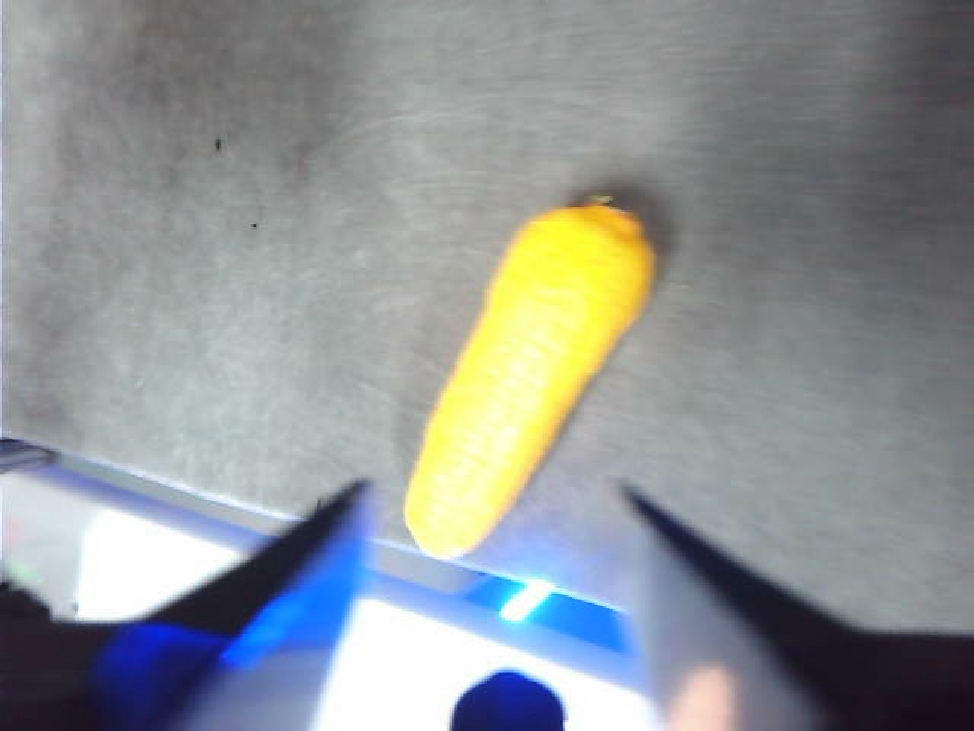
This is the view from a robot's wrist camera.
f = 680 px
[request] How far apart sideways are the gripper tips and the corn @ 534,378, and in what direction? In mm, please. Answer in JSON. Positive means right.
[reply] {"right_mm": 12}
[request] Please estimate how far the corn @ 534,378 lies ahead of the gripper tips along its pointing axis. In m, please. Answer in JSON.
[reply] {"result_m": 0.087}
